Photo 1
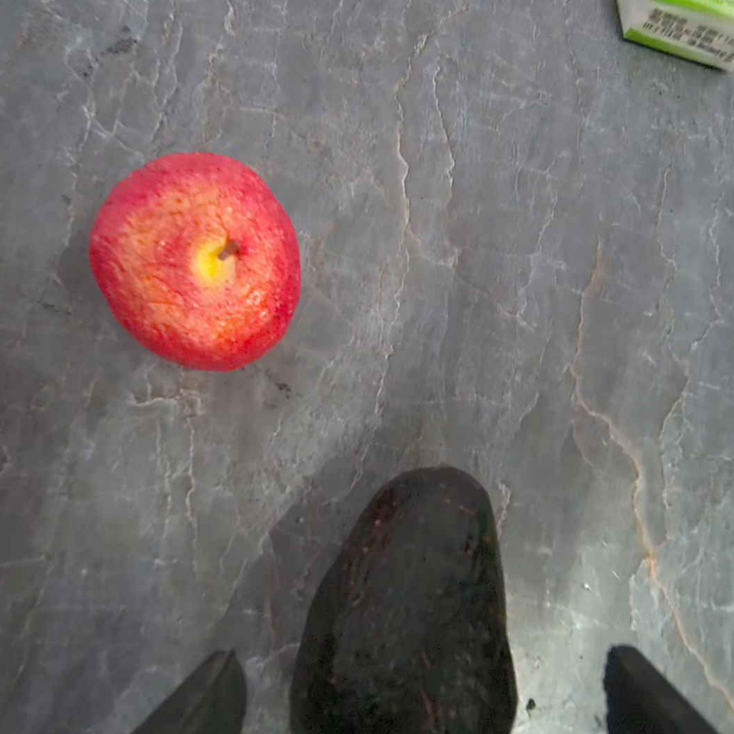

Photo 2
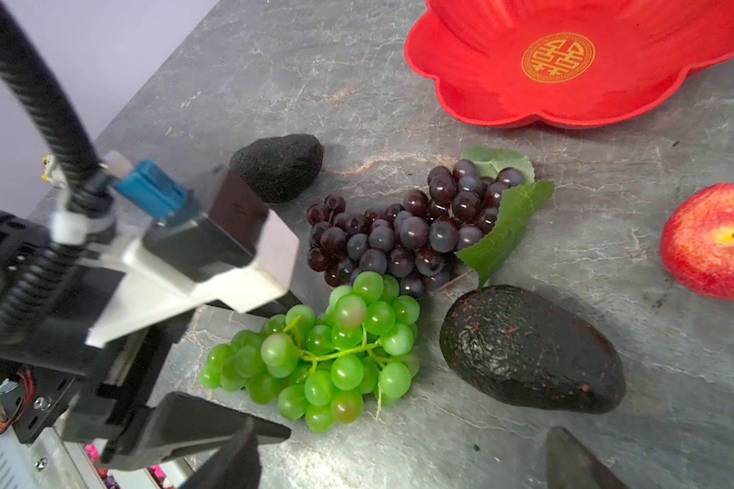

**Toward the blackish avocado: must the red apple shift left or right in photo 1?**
right

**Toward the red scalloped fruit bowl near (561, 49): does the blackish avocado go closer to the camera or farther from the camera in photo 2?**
farther

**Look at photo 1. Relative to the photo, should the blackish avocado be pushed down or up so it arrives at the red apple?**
up

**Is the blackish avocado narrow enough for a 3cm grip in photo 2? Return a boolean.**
false

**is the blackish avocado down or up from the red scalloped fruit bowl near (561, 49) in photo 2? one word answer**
down

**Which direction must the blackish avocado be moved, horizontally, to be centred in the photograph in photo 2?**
left

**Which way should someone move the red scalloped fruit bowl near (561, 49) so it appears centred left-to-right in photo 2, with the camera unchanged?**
left

